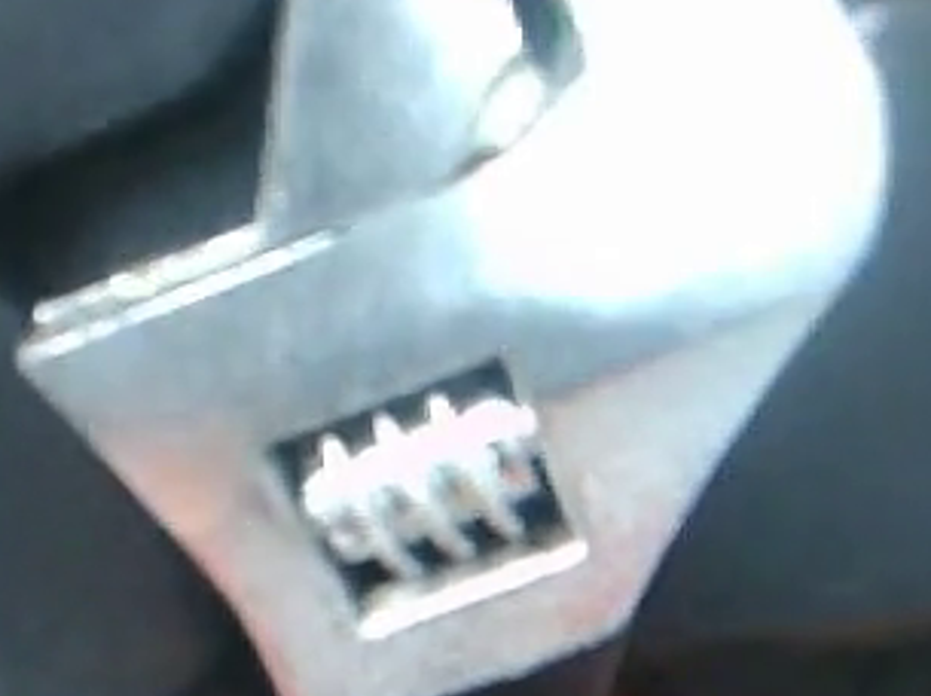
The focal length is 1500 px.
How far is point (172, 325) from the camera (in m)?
0.09
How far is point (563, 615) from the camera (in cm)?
10.1
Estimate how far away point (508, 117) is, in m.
0.09
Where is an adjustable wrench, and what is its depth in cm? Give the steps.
Pixel: (425, 407)
Opposite edges: (27, 346), (660, 549)
Span in pixels = √((660 - 27)² + (549 - 346)²) = 665 px
Actual span ≈ 4.3 cm
Depth = focal length · actual span / span in pixels = 1500 · 4.3 / 665 = 9.7 cm
